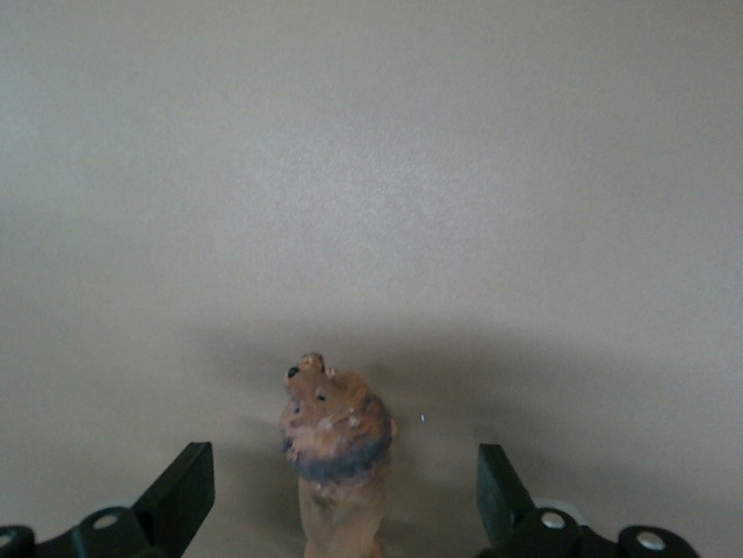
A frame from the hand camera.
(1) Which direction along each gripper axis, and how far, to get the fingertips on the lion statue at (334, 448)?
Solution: left 2 millimeters, up 16 millimeters, back 30 millimeters
